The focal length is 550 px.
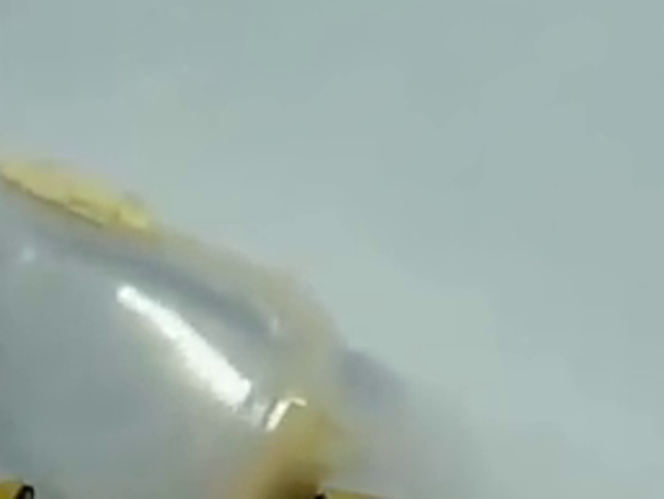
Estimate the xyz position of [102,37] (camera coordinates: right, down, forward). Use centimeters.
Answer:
(-13.0, -12.7, 28.3)

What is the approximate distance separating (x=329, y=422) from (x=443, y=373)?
4.2 cm

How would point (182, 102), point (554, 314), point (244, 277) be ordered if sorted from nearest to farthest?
point (554, 314) < point (244, 277) < point (182, 102)

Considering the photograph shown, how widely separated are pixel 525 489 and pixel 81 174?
0.775 feet

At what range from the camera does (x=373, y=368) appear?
18.6 cm

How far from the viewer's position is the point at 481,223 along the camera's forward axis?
20.0 cm

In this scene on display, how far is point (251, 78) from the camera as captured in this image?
0.810ft

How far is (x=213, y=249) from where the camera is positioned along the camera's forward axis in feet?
0.704

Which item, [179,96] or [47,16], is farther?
[47,16]

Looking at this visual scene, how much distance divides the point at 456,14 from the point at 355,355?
0.164m

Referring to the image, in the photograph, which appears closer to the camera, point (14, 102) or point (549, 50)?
point (549, 50)

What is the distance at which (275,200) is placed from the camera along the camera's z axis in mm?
218

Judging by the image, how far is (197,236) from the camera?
0.218m

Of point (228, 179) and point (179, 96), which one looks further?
point (179, 96)

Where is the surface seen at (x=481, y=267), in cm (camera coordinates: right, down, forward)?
(5.5, 0.7, 19.4)

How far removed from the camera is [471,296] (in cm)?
19.0

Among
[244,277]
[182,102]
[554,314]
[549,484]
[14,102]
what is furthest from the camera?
[14,102]

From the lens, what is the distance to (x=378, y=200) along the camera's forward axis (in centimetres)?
21.1

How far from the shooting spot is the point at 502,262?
19.3 cm

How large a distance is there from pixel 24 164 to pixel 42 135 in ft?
0.064

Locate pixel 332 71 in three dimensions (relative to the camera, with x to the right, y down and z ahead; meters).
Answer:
(0.003, -0.080, 0.240)

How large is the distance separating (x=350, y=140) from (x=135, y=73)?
12.6 cm
